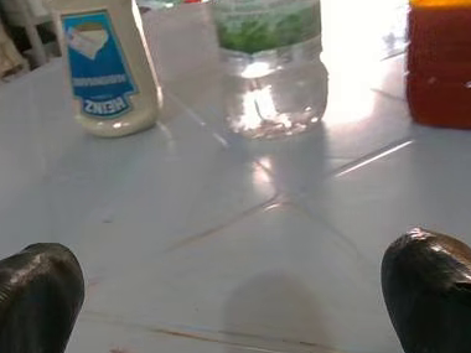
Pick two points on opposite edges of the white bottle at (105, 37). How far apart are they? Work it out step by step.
Real size ≈ 5.3 cm
Edge pixels: (61, 46), (142, 30)
Size in pixels = √((142 - 61)² + (46 - 30)²) = 83 px
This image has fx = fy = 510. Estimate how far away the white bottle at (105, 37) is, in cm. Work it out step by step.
Depth = focal length · real size / size in pixels = 510 · 5.3 / 83 = 32.6 cm
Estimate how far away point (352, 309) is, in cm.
17.4
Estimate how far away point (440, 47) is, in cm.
25.2
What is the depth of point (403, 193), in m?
0.227
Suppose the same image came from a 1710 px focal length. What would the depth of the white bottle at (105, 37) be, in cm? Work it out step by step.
Depth = focal length · real size / size in pixels = 1710 · 5.3 / 83 = 109.2 cm
